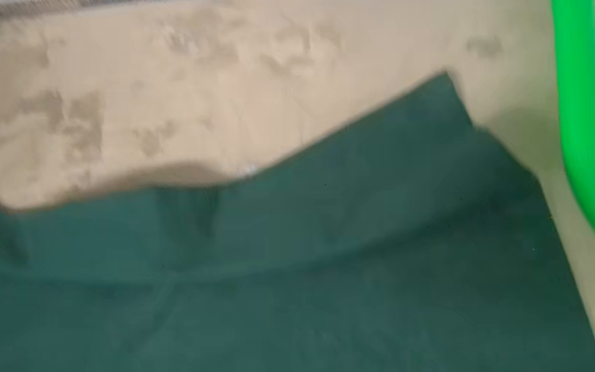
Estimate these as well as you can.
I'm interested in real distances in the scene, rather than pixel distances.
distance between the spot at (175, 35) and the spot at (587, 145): 313 mm.
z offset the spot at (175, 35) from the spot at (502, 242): 153 mm.
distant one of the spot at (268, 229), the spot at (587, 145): The spot at (268, 229).
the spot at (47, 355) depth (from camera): 305 mm.
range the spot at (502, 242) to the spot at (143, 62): 280 mm.
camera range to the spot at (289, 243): 277 mm.
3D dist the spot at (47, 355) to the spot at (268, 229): 140 mm.
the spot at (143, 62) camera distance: 383 mm.
